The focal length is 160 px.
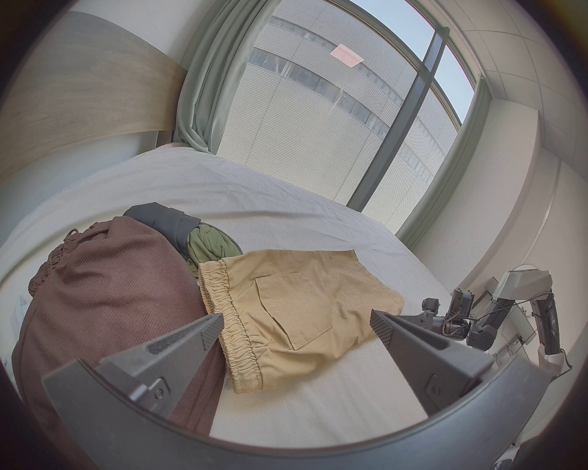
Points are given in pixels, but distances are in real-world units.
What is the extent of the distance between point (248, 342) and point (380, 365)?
269 millimetres

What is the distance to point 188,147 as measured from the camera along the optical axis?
0.77 meters

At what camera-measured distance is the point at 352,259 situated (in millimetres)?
506

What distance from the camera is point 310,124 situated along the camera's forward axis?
105.6 centimetres

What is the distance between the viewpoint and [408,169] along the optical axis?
52.80 inches

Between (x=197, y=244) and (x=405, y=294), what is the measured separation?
2.149ft

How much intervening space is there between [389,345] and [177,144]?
1.16 metres

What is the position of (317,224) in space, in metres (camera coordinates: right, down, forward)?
(0.101, -0.045, 0.658)

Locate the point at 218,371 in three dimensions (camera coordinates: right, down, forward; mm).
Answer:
(-82, 149, 129)

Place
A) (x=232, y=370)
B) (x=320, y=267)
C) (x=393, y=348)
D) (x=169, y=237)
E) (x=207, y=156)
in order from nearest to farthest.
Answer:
(x=393, y=348) → (x=232, y=370) → (x=169, y=237) → (x=320, y=267) → (x=207, y=156)

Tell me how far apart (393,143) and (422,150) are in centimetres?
46.9

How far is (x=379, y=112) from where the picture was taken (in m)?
1.07

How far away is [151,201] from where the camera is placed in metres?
0.30

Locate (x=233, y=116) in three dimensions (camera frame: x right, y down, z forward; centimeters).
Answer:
(-41.0, -81.7, 89.2)

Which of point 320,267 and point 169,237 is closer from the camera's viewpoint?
point 169,237

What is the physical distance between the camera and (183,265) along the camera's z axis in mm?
196

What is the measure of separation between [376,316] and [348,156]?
1.46 metres

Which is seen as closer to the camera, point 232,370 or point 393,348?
point 393,348

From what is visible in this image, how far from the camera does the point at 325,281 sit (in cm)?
34.9

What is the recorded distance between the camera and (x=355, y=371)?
20.6 centimetres

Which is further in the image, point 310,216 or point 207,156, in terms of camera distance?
point 207,156

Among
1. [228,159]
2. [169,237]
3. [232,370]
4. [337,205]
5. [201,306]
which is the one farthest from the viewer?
[337,205]

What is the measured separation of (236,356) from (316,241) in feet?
1.40
